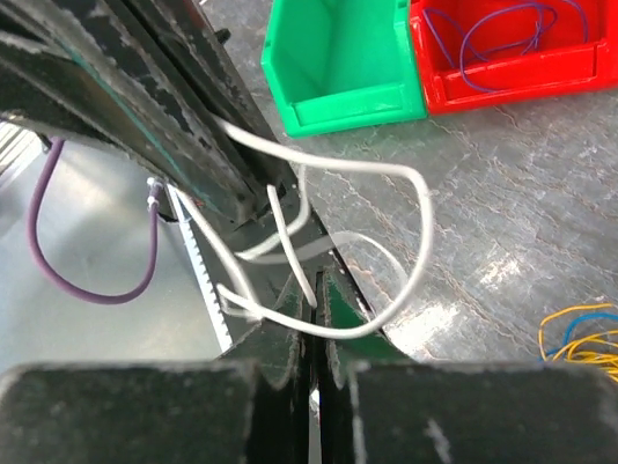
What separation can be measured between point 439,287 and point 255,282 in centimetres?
15.5

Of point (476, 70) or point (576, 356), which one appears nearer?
point (576, 356)

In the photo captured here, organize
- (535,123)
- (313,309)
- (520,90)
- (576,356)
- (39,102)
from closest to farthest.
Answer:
(39,102), (313,309), (576,356), (520,90), (535,123)

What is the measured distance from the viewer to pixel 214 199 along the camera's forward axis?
0.079m

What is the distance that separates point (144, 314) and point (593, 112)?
413 mm

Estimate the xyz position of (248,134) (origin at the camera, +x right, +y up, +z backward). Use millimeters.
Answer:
(-10, 16, -72)

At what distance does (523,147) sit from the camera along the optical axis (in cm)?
30.5

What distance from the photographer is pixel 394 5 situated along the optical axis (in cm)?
39.8

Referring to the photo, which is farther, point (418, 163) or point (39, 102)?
point (418, 163)

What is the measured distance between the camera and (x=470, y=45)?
12.76 inches

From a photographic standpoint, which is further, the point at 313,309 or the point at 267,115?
the point at 267,115

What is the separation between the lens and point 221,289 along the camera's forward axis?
39.2cm

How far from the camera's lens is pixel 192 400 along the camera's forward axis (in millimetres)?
33

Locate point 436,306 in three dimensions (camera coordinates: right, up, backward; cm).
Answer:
(8.6, -5.0, -30.4)

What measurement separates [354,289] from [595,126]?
19.6 cm

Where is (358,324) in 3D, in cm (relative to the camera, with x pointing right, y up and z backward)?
(1.1, -2.0, -9.9)

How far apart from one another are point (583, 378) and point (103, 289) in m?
0.519

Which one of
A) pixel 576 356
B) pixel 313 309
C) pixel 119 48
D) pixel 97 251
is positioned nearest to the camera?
pixel 119 48

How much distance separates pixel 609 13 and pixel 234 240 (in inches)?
12.45

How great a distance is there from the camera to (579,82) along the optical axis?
26.6 cm

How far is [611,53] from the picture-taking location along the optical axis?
25.0cm

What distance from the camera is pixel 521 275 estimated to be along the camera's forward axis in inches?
11.12

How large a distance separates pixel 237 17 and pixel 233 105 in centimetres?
50.8
